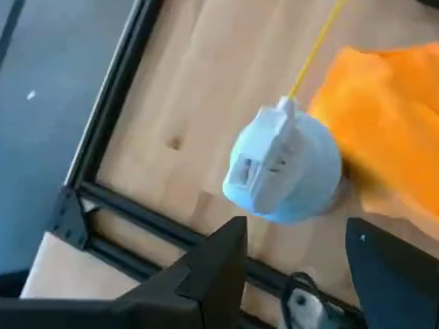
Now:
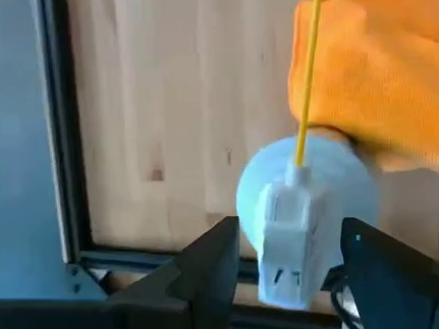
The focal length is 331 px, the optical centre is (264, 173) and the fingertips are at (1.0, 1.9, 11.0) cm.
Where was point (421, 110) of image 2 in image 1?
[408, 160]
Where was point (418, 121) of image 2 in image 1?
[403, 167]
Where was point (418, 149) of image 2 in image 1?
[396, 187]
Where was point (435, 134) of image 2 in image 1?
[413, 183]
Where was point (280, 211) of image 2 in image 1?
[262, 118]
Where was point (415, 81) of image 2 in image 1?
[411, 137]
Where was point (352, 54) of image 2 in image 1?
[369, 99]
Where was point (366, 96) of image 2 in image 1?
[367, 132]
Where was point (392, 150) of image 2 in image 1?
[375, 182]
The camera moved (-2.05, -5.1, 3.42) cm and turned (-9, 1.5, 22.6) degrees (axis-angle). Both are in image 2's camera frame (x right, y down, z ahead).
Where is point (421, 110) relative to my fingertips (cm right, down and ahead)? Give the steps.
In image 1: (408, 160)
Lens distortion: small
With the camera's turn undone = (408, 160) rotated by (9, -1.5, -22.6) degrees = (376, 55)
Disparity in y = 55 - 110 = -55 px
Pixels from centre = 55 - 173 = -118 px
Depth = (focal length × move down - pixels from centre × move ahead) / disparity = (331 × (-5.1) - (-118) × 3.42) / (-55) = (-1688.1 - (-403.56)) / (-55) = -1284.54 / (-55) = 23.4 cm
Right of the camera = (x - centre x) × depth / focal length = (421 - 264) × 23.4 / 331 = 11.1 cm
Down from the camera = (y - centre y) × depth / focal length = (110 - 173) × 23.4 / 331 = -4.5 cm
Offset = (right, down, depth) - fingertips = (11.1, -4.5, 23.4) - (1.0, 1.9, 11.0) = (10.1, -6.4, 12.4) cm
Is that point where the fingertips would close? no
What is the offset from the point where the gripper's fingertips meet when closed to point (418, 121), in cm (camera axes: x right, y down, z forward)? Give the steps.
In image 1: (403, 167)
Lens distortion: small
With the camera's turn undone = (403, 167) rotated by (9, -1.5, -22.6) degrees = (373, 63)
Disparity in y = 63 - 121 = -58 px
Pixels from centre = 63 - 173 = -110 px
Depth = (focal length × move down - pixels from centre × move ahead) / disparity = (331 × (-5.1) - (-110) × 3.42) / (-58) = (-1688.1 - (-376.2)) / (-58) = -1311.9 / (-58) = 22.6 cm
Right of the camera = (x - centre x) × depth / focal length = (418 - 264) × 22.6 / 331 = 10.5 cm
Down from the camera = (y - centre y) × depth / focal length = (121 - 173) × 22.6 / 331 = -3.6 cm
Offset = (right, down, depth) - fingertips = (10.5, -3.6, 22.6) - (1.0, 1.9, 11.0) = (9.5, -5.5, 11.6) cm
Is that point where the fingertips would close? no
